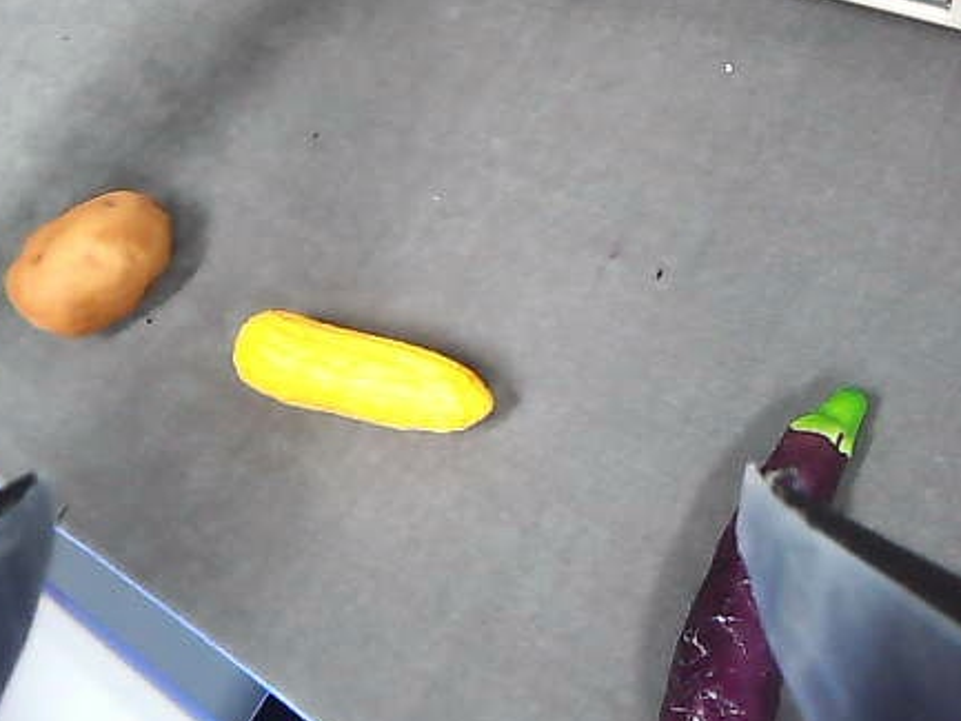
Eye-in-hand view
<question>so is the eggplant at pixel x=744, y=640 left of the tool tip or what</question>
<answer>No.</answer>
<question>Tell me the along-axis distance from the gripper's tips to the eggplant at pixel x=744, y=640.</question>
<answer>0.199 m.</answer>
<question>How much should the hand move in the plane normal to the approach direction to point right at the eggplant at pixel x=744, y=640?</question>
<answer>Right 0.124 m, down 0.180 m.</answer>
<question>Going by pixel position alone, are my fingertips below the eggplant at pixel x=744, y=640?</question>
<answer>No.</answer>
